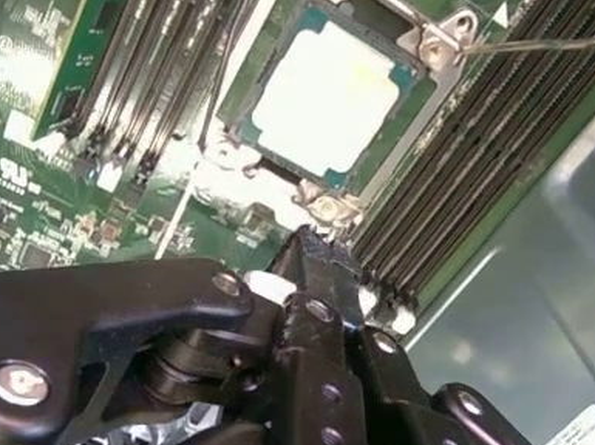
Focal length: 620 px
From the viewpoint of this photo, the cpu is 219 mm away.
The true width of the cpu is 43 mm.
